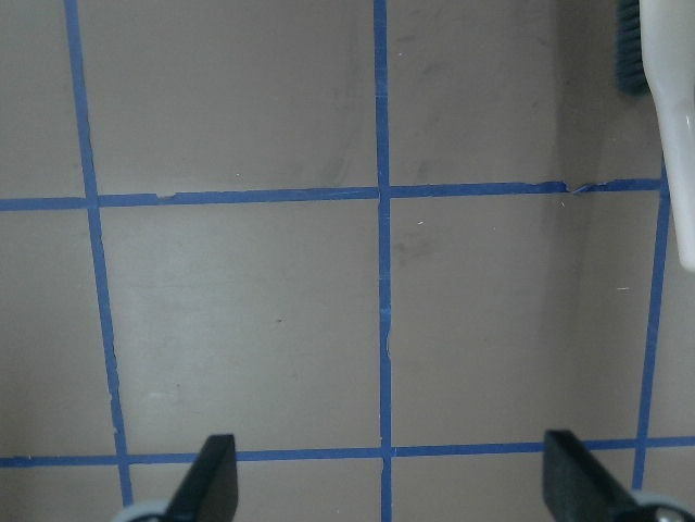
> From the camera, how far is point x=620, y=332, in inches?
17.6
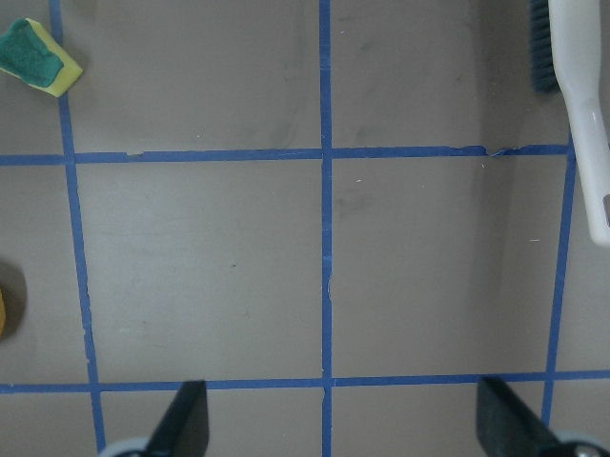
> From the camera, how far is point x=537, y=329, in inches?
18.2
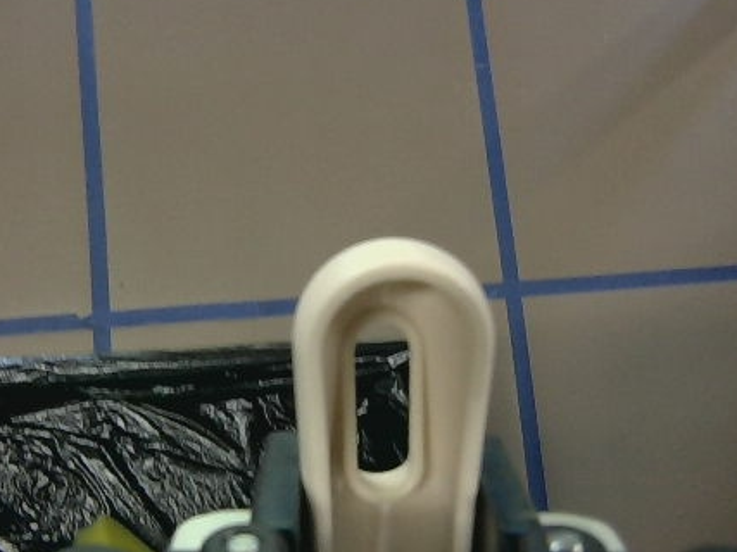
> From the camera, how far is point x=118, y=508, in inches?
16.0
